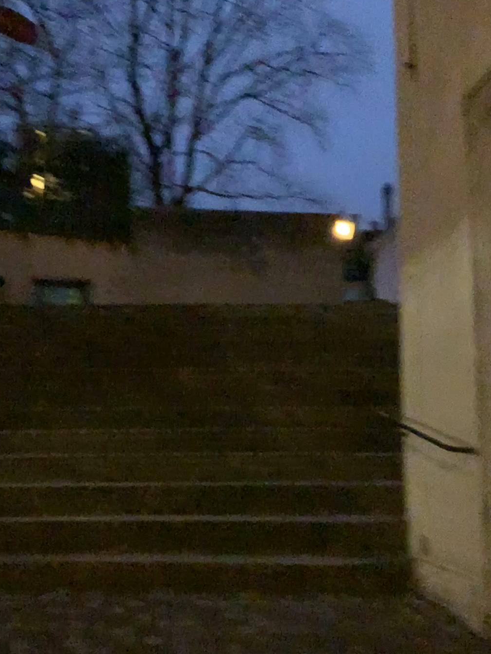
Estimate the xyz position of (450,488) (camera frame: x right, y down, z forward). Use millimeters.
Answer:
(873, 688, 3315)

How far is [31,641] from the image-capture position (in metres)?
2.92

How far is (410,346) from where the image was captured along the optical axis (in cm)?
377

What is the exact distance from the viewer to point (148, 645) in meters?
2.90

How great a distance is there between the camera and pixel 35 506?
4452 millimetres

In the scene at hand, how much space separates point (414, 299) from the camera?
3728mm

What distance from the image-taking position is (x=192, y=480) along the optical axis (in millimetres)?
4836

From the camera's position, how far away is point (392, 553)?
4079mm

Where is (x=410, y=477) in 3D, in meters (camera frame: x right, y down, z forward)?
(0.80, 0.73, 3.78)

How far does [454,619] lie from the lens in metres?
3.21

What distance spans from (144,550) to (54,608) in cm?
81

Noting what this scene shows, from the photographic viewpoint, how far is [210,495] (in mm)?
4658

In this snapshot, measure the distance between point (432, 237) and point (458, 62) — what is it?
732mm

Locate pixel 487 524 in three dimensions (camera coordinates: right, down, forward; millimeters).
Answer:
(935, 766, 3013)
